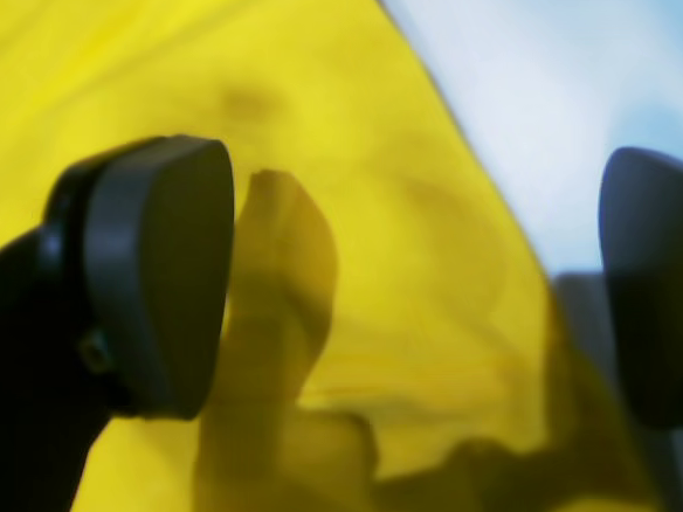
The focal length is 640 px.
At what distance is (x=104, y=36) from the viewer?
16.5 centimetres

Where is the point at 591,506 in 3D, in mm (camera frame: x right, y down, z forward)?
(50, 50, 124)

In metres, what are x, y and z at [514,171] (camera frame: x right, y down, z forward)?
(0.037, -0.018, 0.135)

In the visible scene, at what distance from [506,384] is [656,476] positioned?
3.4 cm

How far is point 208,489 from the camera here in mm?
149

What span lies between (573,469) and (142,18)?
143mm

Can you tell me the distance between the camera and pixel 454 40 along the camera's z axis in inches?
5.48

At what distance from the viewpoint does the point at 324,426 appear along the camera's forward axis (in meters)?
0.140

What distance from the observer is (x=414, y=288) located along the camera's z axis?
135 millimetres

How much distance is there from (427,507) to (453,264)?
0.168 feet

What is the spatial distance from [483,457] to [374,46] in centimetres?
9.2

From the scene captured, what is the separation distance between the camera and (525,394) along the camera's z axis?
12.8 centimetres

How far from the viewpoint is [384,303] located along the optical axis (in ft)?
0.449

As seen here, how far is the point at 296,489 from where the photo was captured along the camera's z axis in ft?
0.465

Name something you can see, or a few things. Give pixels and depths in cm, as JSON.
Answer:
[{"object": "shirt", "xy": [11, 37], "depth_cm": 17.5}]

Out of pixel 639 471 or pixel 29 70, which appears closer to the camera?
pixel 639 471
